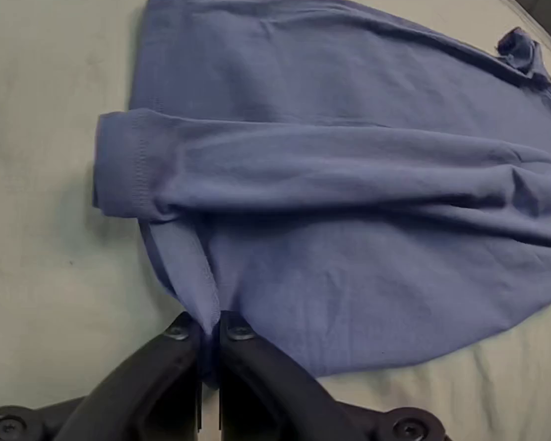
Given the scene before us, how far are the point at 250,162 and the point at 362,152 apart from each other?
6.1 centimetres

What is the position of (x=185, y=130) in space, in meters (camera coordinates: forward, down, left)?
(0.121, -0.042, 0.041)

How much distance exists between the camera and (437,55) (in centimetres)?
20.1

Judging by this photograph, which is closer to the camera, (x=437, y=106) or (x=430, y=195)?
(x=430, y=195)

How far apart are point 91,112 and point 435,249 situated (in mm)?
218

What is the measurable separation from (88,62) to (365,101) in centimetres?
18.3

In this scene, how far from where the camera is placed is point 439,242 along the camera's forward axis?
0.532 feet

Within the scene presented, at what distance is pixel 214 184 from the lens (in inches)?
4.71

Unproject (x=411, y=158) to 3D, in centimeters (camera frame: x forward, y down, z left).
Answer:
(15.2, -3.3, -8.1)

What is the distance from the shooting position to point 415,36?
19.5cm

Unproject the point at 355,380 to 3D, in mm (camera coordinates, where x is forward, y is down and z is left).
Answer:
(142, 90, -49)

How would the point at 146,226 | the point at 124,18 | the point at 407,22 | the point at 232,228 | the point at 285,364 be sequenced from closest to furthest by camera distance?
the point at 285,364 → the point at 146,226 → the point at 232,228 → the point at 124,18 → the point at 407,22

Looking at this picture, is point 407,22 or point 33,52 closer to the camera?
point 33,52

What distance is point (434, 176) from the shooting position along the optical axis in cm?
14.9

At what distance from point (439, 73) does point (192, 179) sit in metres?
0.220

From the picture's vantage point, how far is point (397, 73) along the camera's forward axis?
18.0 cm

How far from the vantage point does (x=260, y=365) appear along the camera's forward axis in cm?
7.7

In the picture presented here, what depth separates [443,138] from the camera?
0.157 metres

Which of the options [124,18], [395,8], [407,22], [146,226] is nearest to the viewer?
[146,226]

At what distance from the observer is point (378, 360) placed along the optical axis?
141 millimetres

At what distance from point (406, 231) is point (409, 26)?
0.593ft

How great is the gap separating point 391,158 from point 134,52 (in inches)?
6.70
